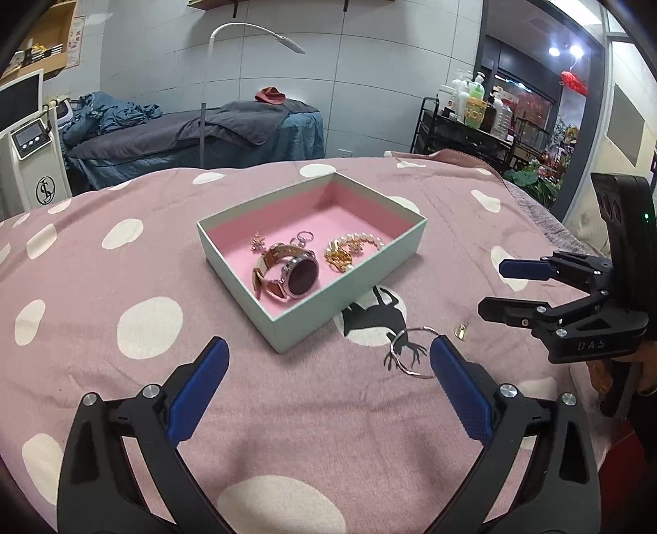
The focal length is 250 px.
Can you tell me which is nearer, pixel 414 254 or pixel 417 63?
pixel 414 254

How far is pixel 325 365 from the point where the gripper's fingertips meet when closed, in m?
0.067

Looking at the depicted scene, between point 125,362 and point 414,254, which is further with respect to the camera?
point 414,254

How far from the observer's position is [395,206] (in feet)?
0.924

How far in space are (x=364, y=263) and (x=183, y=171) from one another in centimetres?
43.6

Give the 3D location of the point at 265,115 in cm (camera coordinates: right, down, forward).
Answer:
(-22.0, -52.4, 75.3)

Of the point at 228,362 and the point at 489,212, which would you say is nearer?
the point at 228,362

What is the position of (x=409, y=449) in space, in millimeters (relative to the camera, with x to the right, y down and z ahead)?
(54, 123, 129)

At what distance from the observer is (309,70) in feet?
3.616

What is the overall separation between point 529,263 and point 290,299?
22.7 centimetres

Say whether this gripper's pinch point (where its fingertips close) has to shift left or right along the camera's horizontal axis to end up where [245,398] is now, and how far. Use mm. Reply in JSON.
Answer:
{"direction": "left", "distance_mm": 57}

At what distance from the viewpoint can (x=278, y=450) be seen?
123 mm

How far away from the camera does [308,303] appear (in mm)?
174

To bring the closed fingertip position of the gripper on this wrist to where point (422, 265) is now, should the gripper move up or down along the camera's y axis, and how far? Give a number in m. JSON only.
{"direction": "up", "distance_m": 0.034}

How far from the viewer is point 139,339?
6.43 inches

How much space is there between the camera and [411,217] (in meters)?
0.271

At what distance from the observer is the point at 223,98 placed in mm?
1269

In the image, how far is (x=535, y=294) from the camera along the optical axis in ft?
0.760

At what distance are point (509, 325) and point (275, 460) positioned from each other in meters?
0.173

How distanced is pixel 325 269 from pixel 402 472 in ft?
0.660

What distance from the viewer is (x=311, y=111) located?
3.323 feet

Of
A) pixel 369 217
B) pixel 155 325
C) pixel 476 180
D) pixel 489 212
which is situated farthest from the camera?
pixel 476 180

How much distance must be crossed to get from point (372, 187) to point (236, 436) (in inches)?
15.41

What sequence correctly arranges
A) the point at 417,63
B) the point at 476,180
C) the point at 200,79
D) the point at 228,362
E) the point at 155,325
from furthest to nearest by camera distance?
the point at 200,79 → the point at 417,63 → the point at 476,180 → the point at 155,325 → the point at 228,362

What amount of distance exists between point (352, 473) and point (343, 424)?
0.037 meters

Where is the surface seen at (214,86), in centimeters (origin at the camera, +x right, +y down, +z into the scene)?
(-73.8, -116.4, 121.3)

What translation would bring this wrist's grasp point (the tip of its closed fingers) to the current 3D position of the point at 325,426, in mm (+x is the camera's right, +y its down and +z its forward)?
(-1, 71, 12)
